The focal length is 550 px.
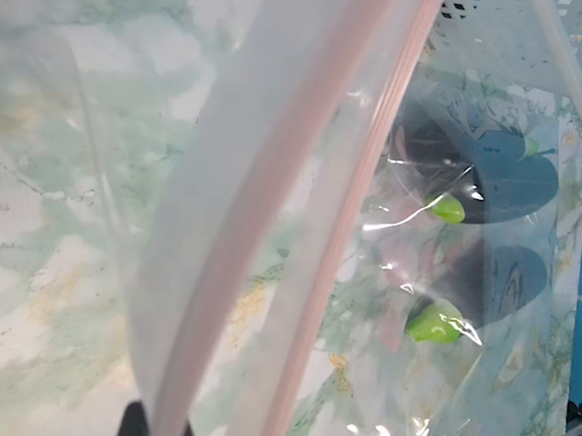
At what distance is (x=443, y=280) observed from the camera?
0.502 metres

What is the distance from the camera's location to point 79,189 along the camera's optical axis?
0.809 feet

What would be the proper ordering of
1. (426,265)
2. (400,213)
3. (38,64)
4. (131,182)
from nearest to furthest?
(38,64) < (131,182) < (400,213) < (426,265)

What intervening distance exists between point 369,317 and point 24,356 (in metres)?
0.265

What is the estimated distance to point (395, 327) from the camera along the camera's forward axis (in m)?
0.468

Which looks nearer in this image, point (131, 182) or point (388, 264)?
point (131, 182)

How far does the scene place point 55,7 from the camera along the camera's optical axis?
0.723 ft

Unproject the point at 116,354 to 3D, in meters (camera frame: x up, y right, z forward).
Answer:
(-0.065, -0.089, 0.280)

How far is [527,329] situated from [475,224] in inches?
7.33

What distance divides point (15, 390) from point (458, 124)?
0.349m

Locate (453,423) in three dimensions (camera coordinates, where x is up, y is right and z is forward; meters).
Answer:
(-0.158, 0.126, 0.555)

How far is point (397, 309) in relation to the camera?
0.467m

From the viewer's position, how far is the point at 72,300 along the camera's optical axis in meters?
0.255

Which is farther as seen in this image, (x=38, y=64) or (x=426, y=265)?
(x=426, y=265)

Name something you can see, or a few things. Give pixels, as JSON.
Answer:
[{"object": "see-through plastic zip-top bag", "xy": [55, 187]}]

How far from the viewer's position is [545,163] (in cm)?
53.9

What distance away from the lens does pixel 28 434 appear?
0.821 feet

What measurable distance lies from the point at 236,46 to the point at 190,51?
3.2 centimetres
